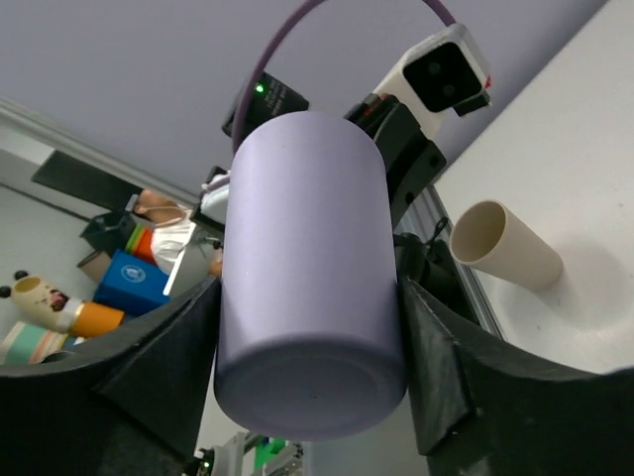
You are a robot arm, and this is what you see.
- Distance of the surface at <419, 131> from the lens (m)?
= 0.252
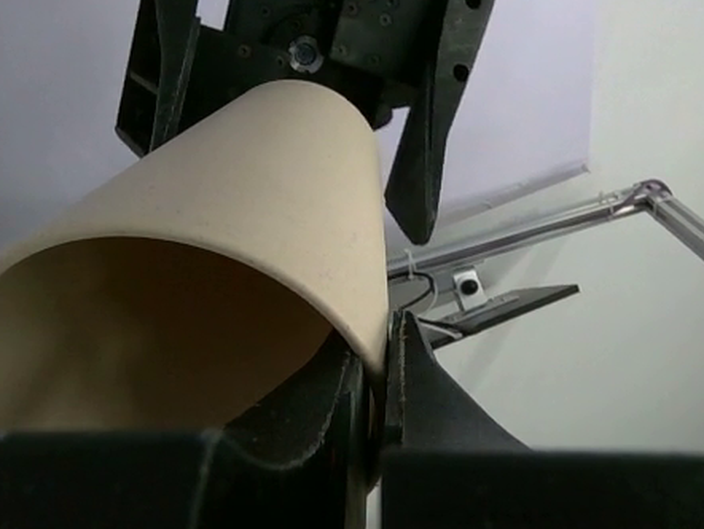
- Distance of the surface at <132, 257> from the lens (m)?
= 0.169
